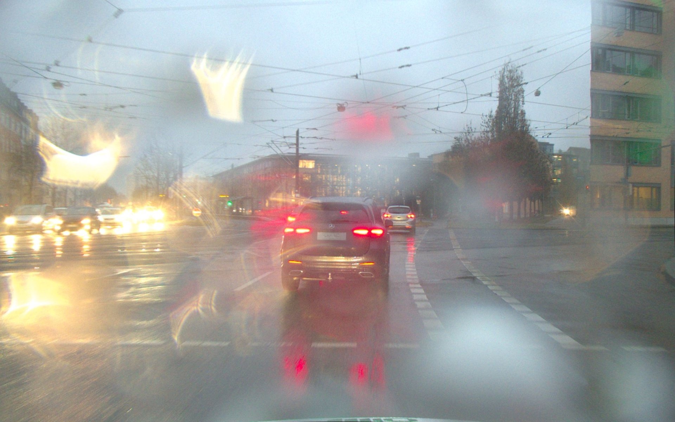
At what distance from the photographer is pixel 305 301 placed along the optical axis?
872cm

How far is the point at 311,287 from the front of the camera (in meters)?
8.79

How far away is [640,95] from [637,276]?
39.8m

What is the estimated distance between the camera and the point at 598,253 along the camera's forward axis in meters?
18.2

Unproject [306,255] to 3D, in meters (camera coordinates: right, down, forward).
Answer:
(-0.56, 0.70, 8.84)

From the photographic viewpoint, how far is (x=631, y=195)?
46.8m

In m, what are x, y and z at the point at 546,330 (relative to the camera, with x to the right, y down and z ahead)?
(2.53, 1.45, 7.04)

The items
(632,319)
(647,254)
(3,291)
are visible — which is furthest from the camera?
(647,254)

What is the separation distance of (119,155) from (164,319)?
46.6 metres

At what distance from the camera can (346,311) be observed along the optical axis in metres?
8.67

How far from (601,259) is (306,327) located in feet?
37.2

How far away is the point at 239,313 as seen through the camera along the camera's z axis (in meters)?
7.95

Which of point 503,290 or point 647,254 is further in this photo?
point 647,254

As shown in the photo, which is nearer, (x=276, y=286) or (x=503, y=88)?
(x=276, y=286)

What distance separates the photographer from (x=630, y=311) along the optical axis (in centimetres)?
846

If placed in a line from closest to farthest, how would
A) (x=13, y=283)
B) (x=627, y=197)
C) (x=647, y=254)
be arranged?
(x=13, y=283)
(x=647, y=254)
(x=627, y=197)

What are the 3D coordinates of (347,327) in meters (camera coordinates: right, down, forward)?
(0.06, 1.74, 8.63)

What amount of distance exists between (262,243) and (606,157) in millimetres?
43327

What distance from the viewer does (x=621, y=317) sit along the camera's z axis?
804 cm

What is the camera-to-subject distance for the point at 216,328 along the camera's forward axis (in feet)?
22.4

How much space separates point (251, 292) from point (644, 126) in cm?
4723

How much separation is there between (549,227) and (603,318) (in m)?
34.8
